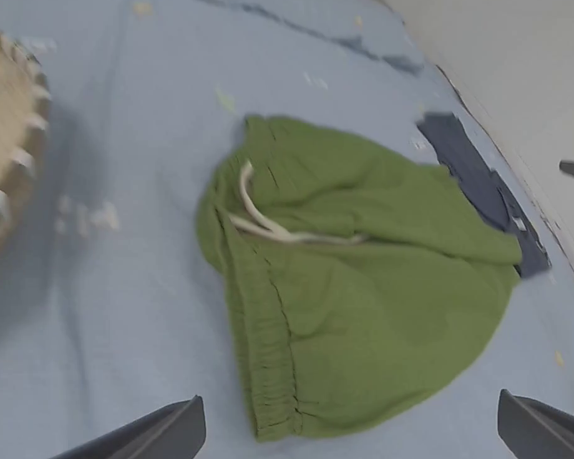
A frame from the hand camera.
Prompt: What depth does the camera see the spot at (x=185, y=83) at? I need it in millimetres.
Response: 376 mm

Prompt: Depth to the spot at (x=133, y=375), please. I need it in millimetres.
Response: 193 mm

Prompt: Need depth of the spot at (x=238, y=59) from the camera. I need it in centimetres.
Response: 46.1 cm

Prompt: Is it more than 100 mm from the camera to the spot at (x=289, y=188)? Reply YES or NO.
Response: YES

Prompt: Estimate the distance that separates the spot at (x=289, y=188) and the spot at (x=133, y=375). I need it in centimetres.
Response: 19.3 cm

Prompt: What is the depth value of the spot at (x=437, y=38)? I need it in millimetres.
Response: 1124 mm

